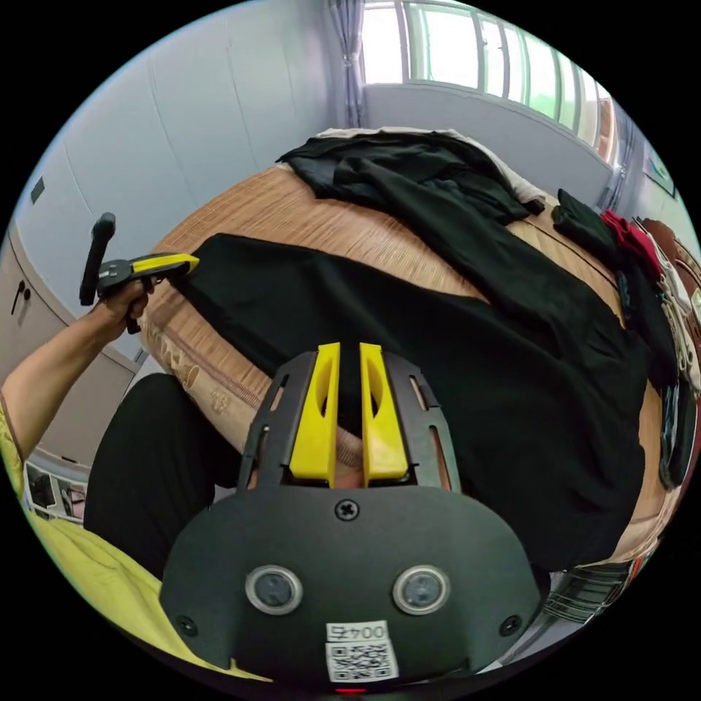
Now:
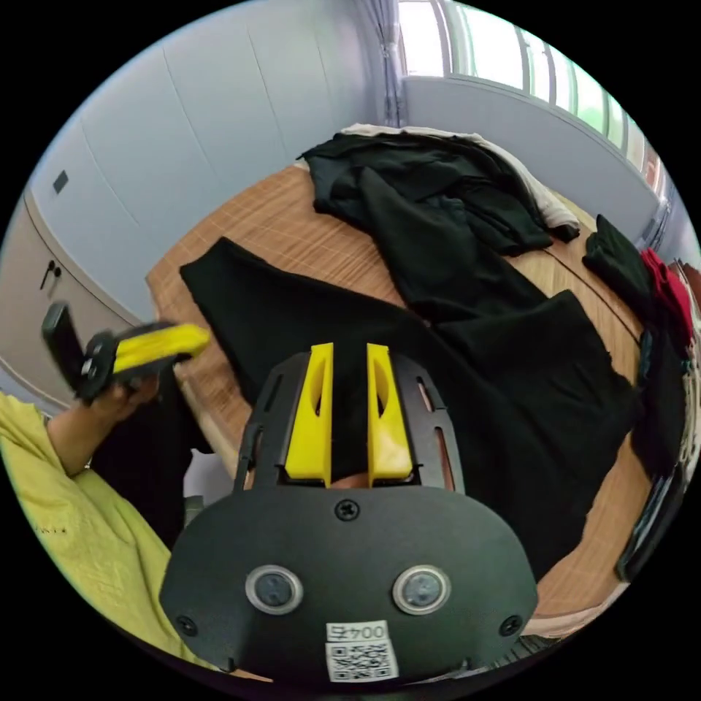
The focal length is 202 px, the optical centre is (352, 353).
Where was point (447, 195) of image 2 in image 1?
[440, 178]
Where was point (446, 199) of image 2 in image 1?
[441, 181]
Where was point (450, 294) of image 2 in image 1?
[478, 252]
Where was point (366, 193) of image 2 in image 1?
[374, 175]
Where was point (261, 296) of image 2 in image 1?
[286, 268]
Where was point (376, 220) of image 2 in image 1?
[392, 196]
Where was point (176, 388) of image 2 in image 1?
[179, 392]
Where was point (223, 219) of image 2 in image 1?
[211, 215]
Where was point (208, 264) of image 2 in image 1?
[204, 252]
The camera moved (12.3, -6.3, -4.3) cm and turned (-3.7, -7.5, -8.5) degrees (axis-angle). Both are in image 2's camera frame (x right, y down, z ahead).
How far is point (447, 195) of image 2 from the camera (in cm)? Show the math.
Match in image 1: (440, 178)
Lens distortion: too large to triangulate
Depth by eye ≈ 36.7 cm
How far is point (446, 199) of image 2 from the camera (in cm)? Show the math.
Match in image 1: (441, 181)
Lens distortion: too large to triangulate
Depth by eye ≈ 34.7 cm
